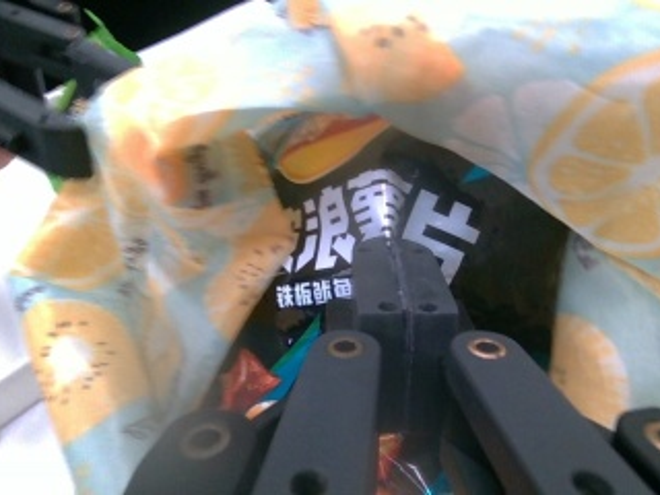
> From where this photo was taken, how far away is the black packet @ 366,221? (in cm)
12 centimetres
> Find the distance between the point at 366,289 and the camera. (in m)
0.09 metres
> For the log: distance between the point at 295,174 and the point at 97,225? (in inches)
3 inches
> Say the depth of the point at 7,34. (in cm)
19 centimetres
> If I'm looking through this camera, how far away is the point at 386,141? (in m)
0.14 metres
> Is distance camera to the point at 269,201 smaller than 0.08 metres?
No
